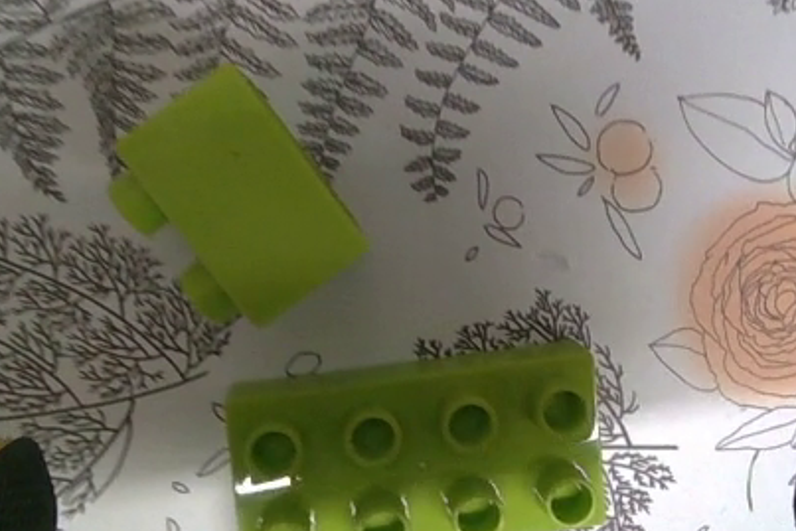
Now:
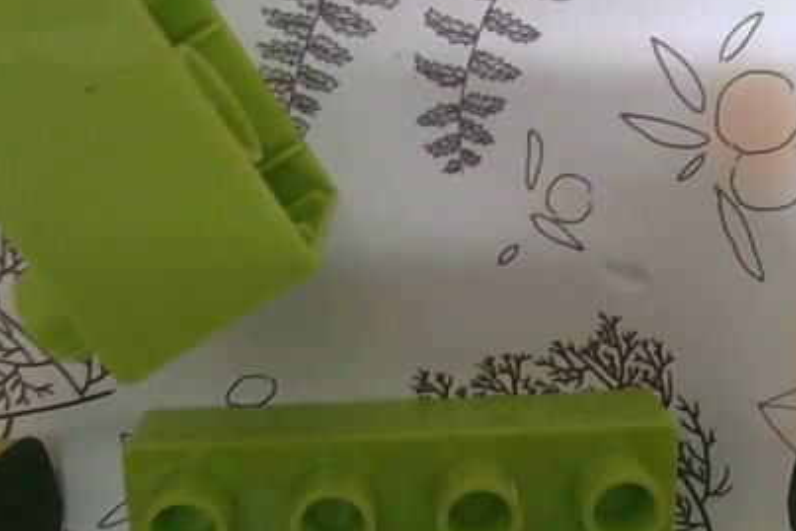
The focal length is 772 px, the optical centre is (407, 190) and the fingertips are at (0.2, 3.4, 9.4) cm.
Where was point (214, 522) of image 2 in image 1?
[294, 444]
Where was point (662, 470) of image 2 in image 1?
[586, 385]
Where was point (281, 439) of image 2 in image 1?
[332, 388]
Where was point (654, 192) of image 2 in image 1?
[564, 204]
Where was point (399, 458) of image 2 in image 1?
[412, 392]
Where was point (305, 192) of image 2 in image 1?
[349, 214]
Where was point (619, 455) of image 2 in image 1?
[557, 377]
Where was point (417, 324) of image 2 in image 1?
[414, 306]
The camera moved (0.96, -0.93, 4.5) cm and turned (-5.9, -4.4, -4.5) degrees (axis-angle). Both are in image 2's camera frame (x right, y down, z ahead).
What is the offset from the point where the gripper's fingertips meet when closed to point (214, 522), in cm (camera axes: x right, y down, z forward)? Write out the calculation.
Match in image 1: (294, 444)
Lens distortion: small
Corrected for the turn = (294, 444) rotated by (5.9, 4.4, 4.5) degrees = (340, 350)
Shift in y = 350 - 522 = -172 px
Pixels from centre = 350 - 190 = 160 px
Depth = (focal length * move down - pixels from centre * move ahead) / shift = (772 * (-0.93) - 160 * 4.5) / (-172) = (-717.96 - 720) / (-172) = -1437.96 / (-172) = 8.4 cm
Right of the camera = (x - centre x) * depth / focal length = (214 - 407) * 8.4 / 772 = -2.1 cm
Down from the camera = (y - centre y) * depth / focal length = (522 - 190) * 8.4 / 772 = 3.6 cm
Offset = (right, down, depth) - fingertips = (-2.1, 3.6, 8.4) - (0.2, 3.4, 9.4) = (-2.3, 0.2, -1.0) cm
Is that point where the fingertips would close? maybe
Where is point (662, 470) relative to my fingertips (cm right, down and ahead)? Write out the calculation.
Match in image 1: (586, 385)
Lens distortion: small
Corrected for the turn = (586, 385) rotated by (5.9, 4.4, 4.5) degrees = (632, 321)
Shift in y = 321 - 470 = -149 px
Pixels from centre = 321 - 190 = 131 px
Depth = (focal length * move down - pixels from centre * move ahead) / shift = (772 * (-0.93) - 131 * 4.5) / (-149) = (-717.96 - 589.5) / (-149) = -1307.46 / (-149) = 8.8 cm
Right of the camera = (x - centre x) * depth / focal length = (662 - 407) * 8.8 / 772 = 2.9 cm
Down from the camera = (y - centre y) * depth / focal length = (470 - 190) * 8.8 / 772 = 3.2 cm
Offset = (right, down, depth) - fingertips = (2.9, 3.2, 8.8) - (0.2, 3.4, 9.4) = (2.7, -0.2, -0.6) cm
Is that point where the fingertips would close? maybe
